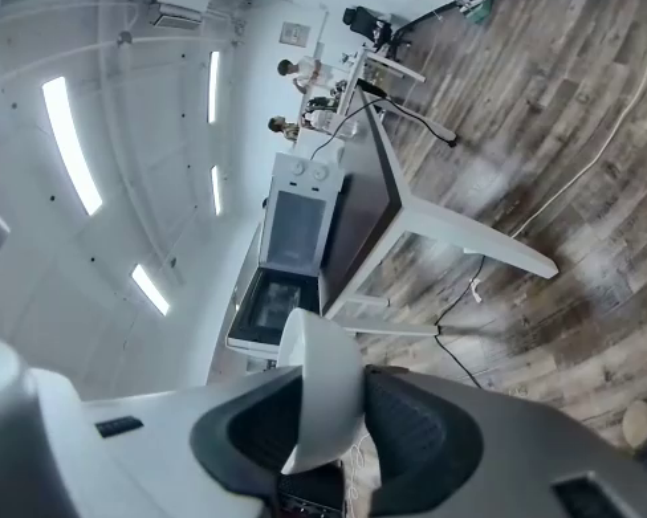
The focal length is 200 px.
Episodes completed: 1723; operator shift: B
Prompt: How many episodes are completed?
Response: 1723 episodes

Prompt: Depth of the point at x=162, y=183 from the viewer in centimeters? No need to be exact.
Response: 284 cm.

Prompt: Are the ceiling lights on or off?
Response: They're on.

Prompt: What is the distance between the camera and the microwave at x=297, y=239 in centimeters? No need to be exact.
Response: 76 cm.

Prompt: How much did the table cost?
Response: The photo can't show what the table cost.

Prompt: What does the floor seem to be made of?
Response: Wood or wood-look planks.

Prompt: Distance, the point at x=428, y=306 to the microwave at x=297, y=239 in centimeters? No need to be exact.
Response: 95 cm.

